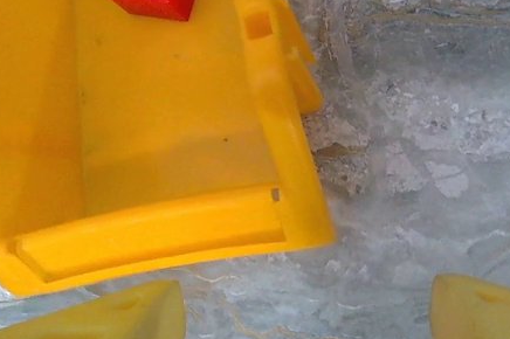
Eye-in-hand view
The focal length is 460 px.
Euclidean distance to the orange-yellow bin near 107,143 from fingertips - 6 in
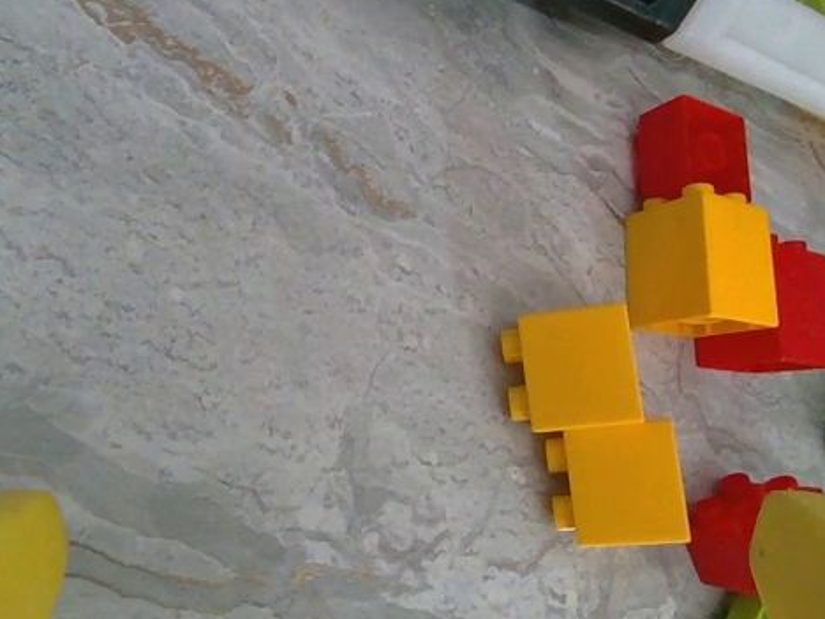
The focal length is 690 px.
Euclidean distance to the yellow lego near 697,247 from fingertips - 6 in
